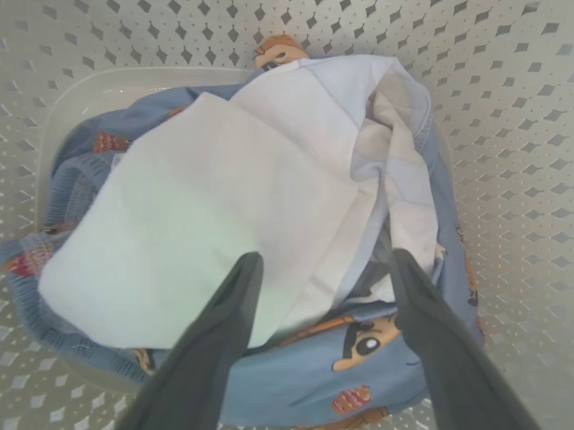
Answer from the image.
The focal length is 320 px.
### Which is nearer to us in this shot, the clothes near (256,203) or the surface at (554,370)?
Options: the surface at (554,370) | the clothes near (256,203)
the clothes near (256,203)

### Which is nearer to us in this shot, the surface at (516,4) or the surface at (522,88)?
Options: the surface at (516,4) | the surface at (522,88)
the surface at (516,4)

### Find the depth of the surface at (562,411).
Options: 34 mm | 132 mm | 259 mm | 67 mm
132 mm

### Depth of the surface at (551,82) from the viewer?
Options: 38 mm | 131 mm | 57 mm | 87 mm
131 mm

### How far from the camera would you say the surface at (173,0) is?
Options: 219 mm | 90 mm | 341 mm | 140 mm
140 mm

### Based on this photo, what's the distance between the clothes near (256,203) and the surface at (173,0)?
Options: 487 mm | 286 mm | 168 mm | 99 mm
99 mm

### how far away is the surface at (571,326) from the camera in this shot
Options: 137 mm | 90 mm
137 mm

